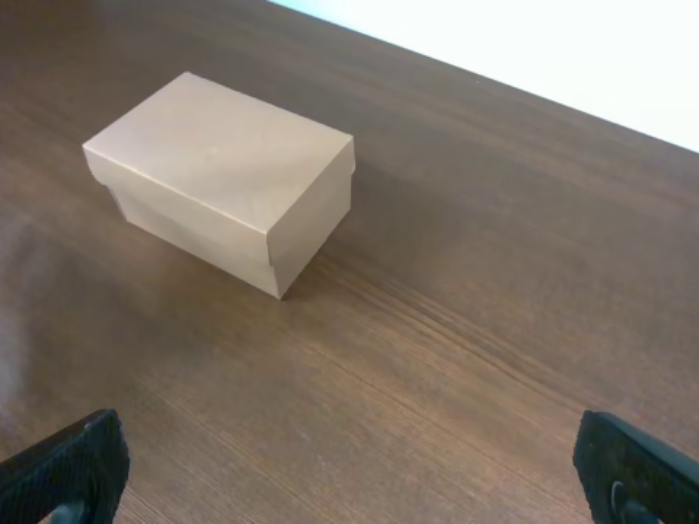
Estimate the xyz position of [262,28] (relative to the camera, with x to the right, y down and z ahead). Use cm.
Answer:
(-13.6, -36.7, 73.9)

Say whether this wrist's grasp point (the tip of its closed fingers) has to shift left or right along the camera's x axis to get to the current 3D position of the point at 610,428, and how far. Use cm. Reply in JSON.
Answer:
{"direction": "right", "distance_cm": 4.6}

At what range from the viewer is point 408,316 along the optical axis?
1.437ft

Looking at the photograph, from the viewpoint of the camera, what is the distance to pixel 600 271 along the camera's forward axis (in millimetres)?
476

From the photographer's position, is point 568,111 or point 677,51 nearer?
point 677,51

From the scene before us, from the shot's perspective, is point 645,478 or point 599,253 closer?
point 645,478

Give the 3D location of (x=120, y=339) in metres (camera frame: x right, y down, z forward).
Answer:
(-0.201, 0.069, 0.416)

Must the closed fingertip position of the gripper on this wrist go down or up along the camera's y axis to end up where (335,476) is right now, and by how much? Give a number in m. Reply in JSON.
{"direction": "down", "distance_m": 0.127}

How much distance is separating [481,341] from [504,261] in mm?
99

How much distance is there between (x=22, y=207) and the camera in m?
0.50

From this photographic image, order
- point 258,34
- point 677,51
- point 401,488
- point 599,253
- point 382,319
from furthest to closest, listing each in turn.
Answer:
point 258,34, point 677,51, point 599,253, point 382,319, point 401,488

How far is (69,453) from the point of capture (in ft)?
0.25

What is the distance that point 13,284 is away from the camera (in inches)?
17.58

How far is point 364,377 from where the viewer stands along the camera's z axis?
40.2 cm

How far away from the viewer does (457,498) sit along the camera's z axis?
0.35 m

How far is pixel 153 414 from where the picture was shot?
0.38 meters

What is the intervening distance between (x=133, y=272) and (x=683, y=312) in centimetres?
53.4

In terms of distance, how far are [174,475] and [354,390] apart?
0.15 metres

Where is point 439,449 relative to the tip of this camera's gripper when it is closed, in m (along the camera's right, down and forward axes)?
(0.069, 0.112, 0.273)

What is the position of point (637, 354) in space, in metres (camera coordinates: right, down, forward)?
(0.260, 0.084, 0.421)

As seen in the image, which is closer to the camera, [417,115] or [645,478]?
[645,478]

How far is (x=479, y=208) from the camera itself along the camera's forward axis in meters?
0.52

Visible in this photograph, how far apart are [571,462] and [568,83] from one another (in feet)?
1.61

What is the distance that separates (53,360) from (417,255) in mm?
343

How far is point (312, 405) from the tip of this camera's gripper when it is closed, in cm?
30.5

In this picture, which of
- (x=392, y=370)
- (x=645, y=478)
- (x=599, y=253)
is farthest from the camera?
(x=599, y=253)

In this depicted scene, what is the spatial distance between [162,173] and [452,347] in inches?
11.42
